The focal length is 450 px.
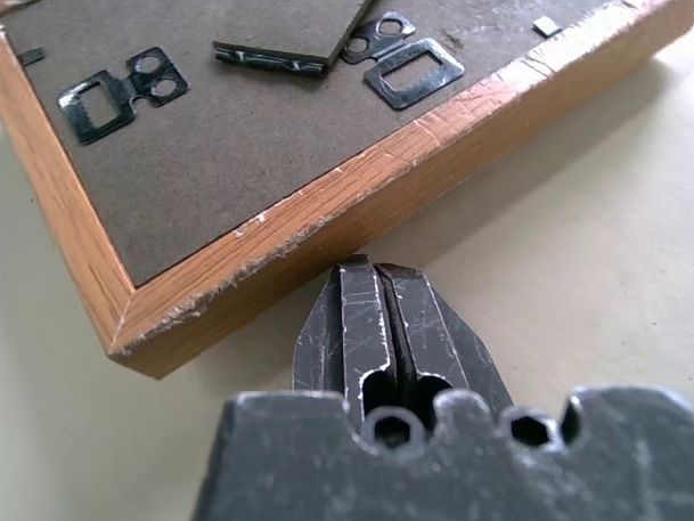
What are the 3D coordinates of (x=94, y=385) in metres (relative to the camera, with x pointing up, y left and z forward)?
(-0.030, 0.061, 0.106)

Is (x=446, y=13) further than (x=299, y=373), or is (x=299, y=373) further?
(x=446, y=13)

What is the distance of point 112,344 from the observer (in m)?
0.08

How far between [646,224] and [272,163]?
93mm

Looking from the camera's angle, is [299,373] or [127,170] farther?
[127,170]

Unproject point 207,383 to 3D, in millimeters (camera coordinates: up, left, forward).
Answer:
(-28, 32, 102)

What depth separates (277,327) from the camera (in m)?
0.10

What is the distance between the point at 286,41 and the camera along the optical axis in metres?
0.11

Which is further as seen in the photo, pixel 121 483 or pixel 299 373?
pixel 121 483

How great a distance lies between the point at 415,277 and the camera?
0.09 metres

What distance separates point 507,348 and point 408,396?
0.05 metres

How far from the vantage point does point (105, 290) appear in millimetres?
90

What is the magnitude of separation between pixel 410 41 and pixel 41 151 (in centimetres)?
9.7

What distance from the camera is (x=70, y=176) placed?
0.10 m

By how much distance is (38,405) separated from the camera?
0.10 metres

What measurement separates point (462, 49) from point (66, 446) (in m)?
0.13

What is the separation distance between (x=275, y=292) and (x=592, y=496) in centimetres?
7.2

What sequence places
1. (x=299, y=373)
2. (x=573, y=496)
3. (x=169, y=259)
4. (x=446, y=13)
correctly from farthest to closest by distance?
1. (x=446, y=13)
2. (x=169, y=259)
3. (x=299, y=373)
4. (x=573, y=496)

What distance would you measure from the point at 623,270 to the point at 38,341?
0.480 feet

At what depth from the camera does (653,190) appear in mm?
116

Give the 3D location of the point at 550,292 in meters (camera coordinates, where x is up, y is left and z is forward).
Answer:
(-0.008, -0.048, 0.107)

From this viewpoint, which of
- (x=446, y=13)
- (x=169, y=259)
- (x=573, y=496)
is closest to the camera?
(x=573, y=496)

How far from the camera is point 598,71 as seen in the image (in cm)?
11.7
